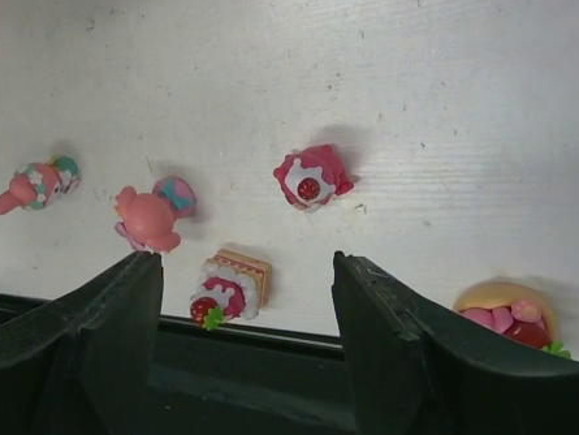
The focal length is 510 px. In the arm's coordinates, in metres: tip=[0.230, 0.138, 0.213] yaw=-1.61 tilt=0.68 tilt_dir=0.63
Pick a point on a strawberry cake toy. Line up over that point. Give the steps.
Strawberry cake toy: at (310, 175)
Spot straight below the gripper: (389, 89)
Gap right in the picture ≈ -0.031 m
Gap up in the picture ≈ -0.045 m
Picture right, in the arm's axes = (cos(yaw), sin(yaw)) = (cos(-1.61), sin(-1.61)) = (-0.039, -0.999)
Picture up, in the arm's axes = (-sin(yaw), cos(yaw)) = (0.999, -0.039)
Move = gap right × picture right + gap up × picture up = -0.031 × (-0.039, -0.999) + (-0.045) × (0.999, -0.039) = (-0.044, 0.033) m
New position = tip + move = (0.230, 0.138) + (-0.044, 0.033) = (0.186, 0.171) m
Length of the move = √((-0.044)² + 0.033²) = 0.055 m
Lined up before the move (within 0.02 m)? 0.055 ≥ 0.02, so no
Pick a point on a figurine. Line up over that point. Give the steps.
Figurine: at (35, 185)
Spot straight below the gripper: (389, 89)
Gap right in the picture ≈ -0.273 m
Gap up in the picture ≈ -0.101 m
Picture right, in the arm's axes = (cos(yaw), sin(yaw)) = (cos(-1.61), sin(-1.61)) = (-0.039, -0.999)
Picture up, in the arm's axes = (-sin(yaw), cos(yaw)) = (0.999, -0.039)
Move = gap right × picture right + gap up × picture up = -0.273 × (-0.039, -0.999) + (-0.101) × (0.999, -0.039) = (-0.090, 0.277) m
New position = tip + move = (0.230, 0.138) + (-0.090, 0.277) = (0.140, 0.415) m
Length of the move = √((-0.090)² + 0.277²) = 0.291 m
Lined up before the move (within 0.02 m)? 0.291 ≥ 0.02, so no
